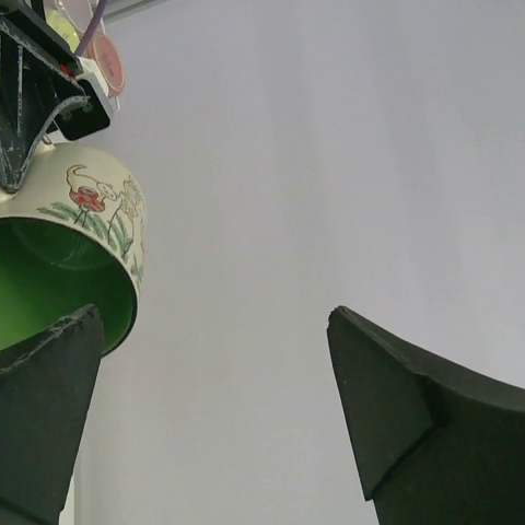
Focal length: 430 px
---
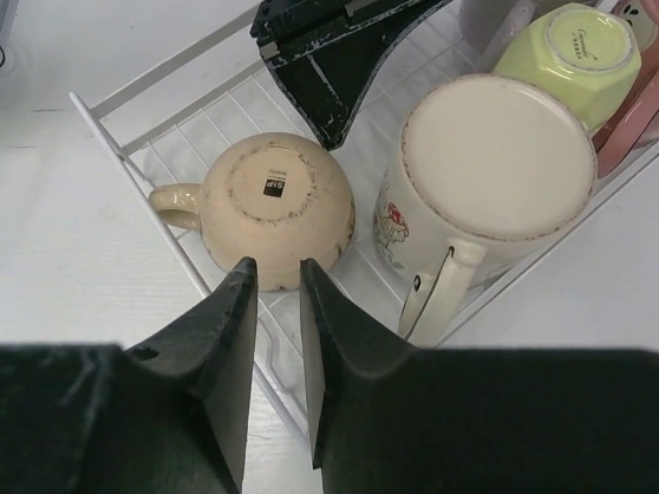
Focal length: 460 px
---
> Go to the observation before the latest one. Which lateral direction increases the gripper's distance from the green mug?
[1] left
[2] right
2
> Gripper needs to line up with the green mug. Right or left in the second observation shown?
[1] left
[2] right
2
